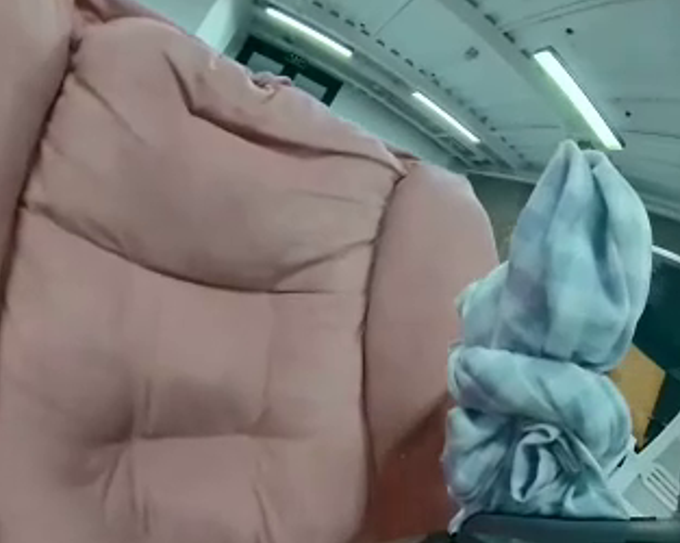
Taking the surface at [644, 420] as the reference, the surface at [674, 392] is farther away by 47.5cm.
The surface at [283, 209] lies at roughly 35.2cm from the camera.
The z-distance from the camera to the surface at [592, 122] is 254.1cm.
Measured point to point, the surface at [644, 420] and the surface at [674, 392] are 111.1cm apart.
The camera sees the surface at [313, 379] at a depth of 34.3cm.
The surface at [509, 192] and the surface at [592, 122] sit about 222.4cm from each other.
